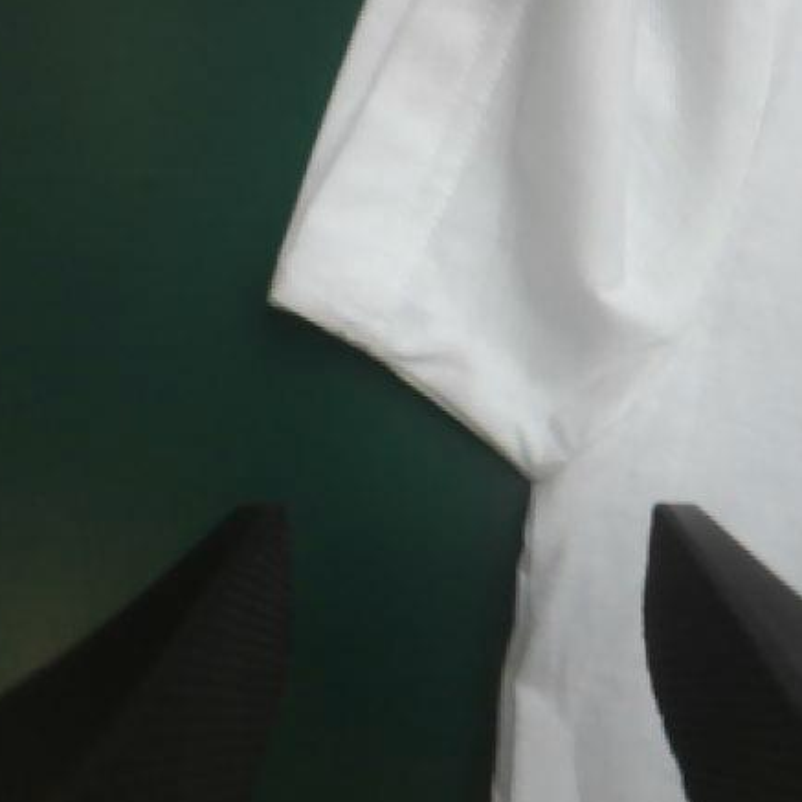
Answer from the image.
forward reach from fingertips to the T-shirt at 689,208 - 7.0 cm
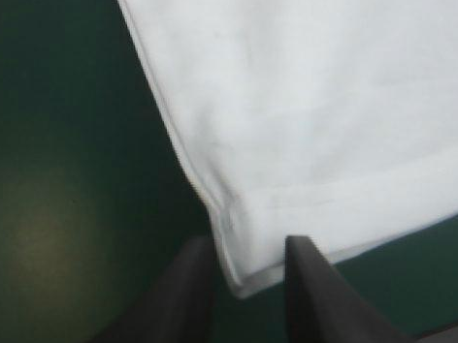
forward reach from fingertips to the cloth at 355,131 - 6.7 cm
